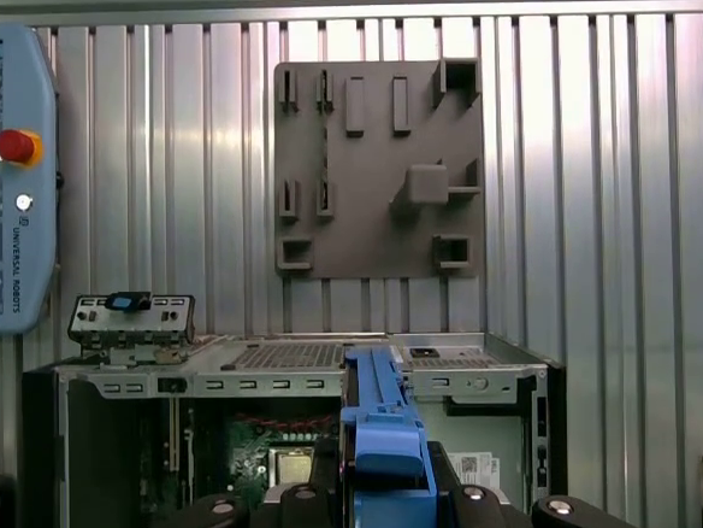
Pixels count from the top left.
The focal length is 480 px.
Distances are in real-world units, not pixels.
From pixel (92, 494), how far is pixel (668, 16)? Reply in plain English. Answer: They're about 0.691 metres apart.
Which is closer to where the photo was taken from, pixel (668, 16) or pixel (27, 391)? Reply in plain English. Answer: The closer one is pixel (27, 391).
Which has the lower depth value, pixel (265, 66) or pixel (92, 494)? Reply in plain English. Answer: Pixel (92, 494) is in front.
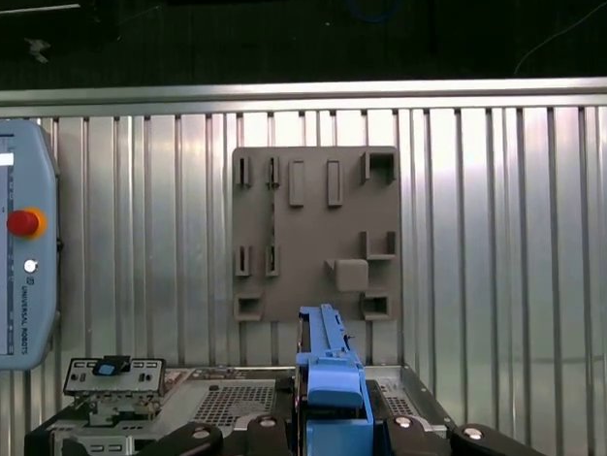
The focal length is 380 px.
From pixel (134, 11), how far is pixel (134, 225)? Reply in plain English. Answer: They're about 1.176 metres apart.
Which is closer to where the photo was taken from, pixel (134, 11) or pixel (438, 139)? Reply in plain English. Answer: The closer one is pixel (438, 139).
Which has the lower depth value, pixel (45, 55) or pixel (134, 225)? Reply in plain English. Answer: Pixel (134, 225) is in front.
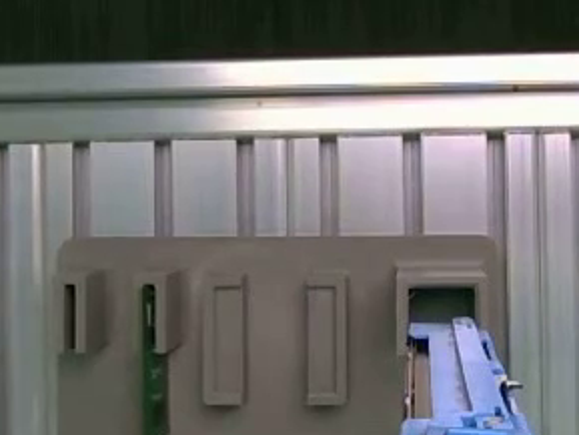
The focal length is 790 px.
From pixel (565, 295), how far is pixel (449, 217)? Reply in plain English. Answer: They're about 0.066 metres apart.
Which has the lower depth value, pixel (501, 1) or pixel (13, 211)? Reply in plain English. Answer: Pixel (13, 211) is in front.
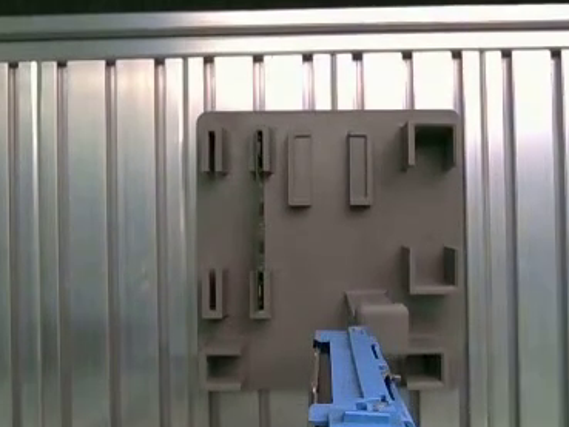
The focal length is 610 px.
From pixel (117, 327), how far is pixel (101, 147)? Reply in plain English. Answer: They're about 0.144 metres apart.
